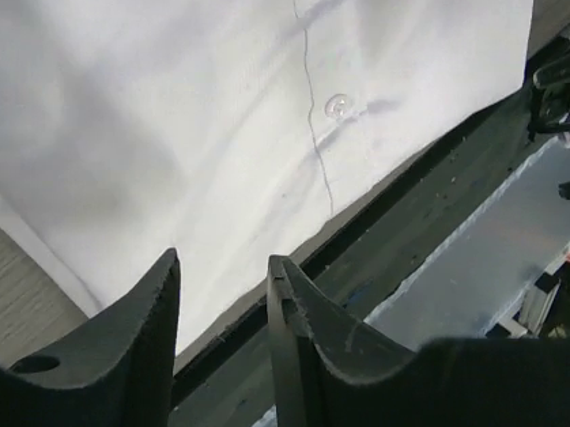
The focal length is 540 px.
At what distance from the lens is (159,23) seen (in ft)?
0.48

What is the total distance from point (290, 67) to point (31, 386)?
16.4 centimetres

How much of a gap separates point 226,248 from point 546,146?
40.0 centimetres

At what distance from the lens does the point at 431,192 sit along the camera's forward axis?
400 millimetres

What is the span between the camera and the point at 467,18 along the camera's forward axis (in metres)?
0.25

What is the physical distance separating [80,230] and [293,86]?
0.296 feet

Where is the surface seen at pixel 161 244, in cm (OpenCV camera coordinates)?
(-4.5, 1.1, 19.1)

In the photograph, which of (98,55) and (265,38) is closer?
(98,55)

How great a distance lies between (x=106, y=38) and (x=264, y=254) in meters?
0.13

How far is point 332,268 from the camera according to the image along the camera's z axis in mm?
362

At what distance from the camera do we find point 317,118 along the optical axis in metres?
0.22

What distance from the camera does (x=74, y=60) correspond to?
137 mm

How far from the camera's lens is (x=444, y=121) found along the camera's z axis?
28.8 centimetres

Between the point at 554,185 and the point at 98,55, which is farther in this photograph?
the point at 554,185

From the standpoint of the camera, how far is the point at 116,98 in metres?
0.15

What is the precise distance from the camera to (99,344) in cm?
8.1

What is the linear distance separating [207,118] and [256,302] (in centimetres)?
16.9

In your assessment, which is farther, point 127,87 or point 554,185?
point 554,185

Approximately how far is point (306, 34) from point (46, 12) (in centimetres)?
9.0

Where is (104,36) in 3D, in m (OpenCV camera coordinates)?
(-0.049, -0.048, 0.139)

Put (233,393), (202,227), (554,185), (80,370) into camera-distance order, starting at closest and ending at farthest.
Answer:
(80,370) < (202,227) < (233,393) < (554,185)

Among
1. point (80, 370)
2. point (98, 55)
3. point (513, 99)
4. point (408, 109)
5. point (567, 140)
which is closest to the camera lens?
point (80, 370)

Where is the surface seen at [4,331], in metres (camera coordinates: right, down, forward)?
(-0.110, 0.046, 0.201)
